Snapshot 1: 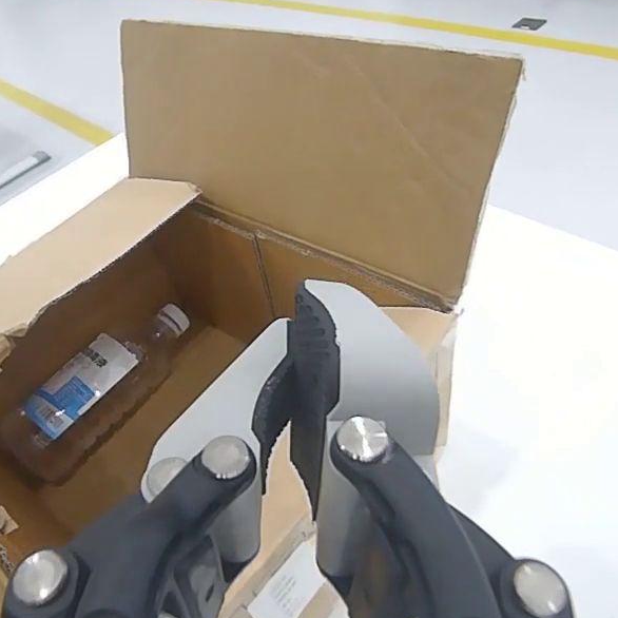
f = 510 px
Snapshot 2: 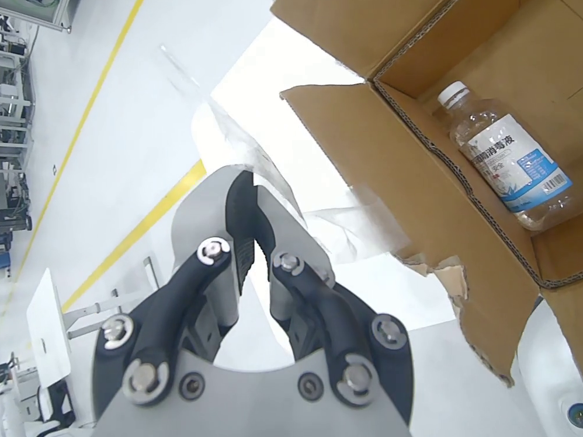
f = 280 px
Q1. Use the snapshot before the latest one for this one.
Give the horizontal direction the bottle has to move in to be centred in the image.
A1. right

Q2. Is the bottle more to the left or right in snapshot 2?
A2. right

